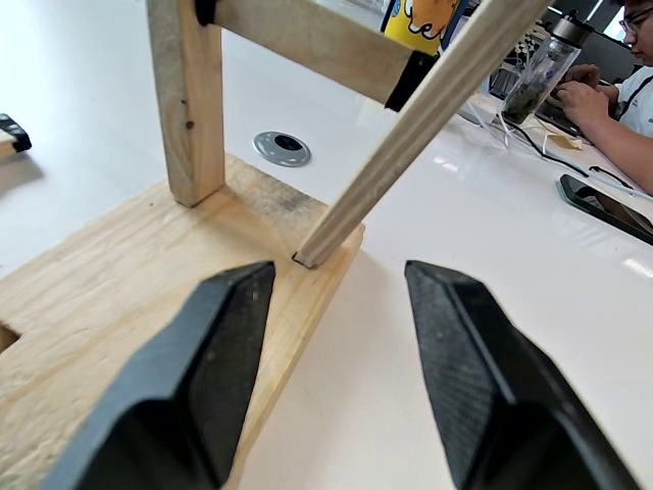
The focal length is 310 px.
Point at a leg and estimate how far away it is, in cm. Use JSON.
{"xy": [187, 48], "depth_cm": 14.9}
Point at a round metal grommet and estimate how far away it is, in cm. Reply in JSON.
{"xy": [280, 148], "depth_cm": 31.5}
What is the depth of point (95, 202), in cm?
20.9
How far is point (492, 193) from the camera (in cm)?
40.8
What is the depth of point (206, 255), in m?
0.177
